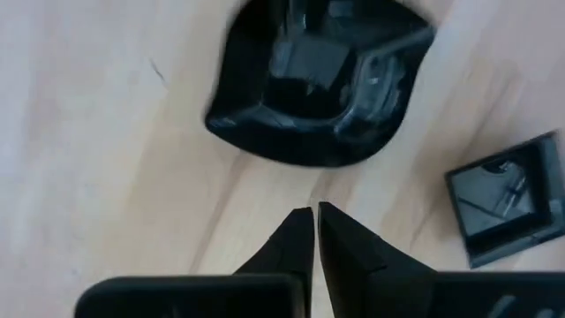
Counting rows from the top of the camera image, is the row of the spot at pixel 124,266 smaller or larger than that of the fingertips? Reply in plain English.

The row number is larger for the spot at pixel 124,266.

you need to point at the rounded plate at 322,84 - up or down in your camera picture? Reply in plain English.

For the jaws to point directly at the rounded plate at 322,84, the camera frame direction is up.

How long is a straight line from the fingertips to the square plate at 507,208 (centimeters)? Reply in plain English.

Right now, the square plate at 507,208 is 11.0 cm from the gripper tips.

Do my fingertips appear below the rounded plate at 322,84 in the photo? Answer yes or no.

Yes.

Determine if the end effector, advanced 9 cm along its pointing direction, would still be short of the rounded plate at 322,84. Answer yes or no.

no

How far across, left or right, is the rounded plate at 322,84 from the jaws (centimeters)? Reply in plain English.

Centering the tool tip on the rounded plate at 322,84 calls for a sideways translation of 0.7 cm right.

